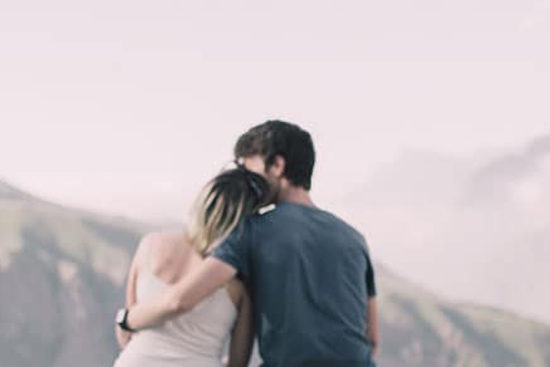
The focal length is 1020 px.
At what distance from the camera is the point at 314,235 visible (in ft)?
16.8

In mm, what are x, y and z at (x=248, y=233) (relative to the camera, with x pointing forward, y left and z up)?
(5043, 133, -245)

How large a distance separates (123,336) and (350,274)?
1.23 metres

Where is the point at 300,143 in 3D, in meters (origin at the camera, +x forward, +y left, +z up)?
(5.11, -0.13, 0.20)

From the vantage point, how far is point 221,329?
5184 millimetres

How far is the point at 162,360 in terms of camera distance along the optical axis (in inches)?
201

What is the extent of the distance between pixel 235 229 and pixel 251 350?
2.81ft

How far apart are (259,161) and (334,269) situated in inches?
26.0

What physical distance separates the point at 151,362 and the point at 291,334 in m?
0.73

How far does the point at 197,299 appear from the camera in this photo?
4904mm

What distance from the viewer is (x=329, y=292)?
202 inches

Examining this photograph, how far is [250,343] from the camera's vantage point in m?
5.39

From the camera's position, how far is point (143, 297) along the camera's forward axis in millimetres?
5174

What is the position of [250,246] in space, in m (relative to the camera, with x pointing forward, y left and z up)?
(5.06, 0.12, -0.31)

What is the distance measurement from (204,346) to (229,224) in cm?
65

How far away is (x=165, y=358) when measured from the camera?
5101 millimetres

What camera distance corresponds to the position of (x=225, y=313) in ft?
16.9

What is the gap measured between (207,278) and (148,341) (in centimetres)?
52
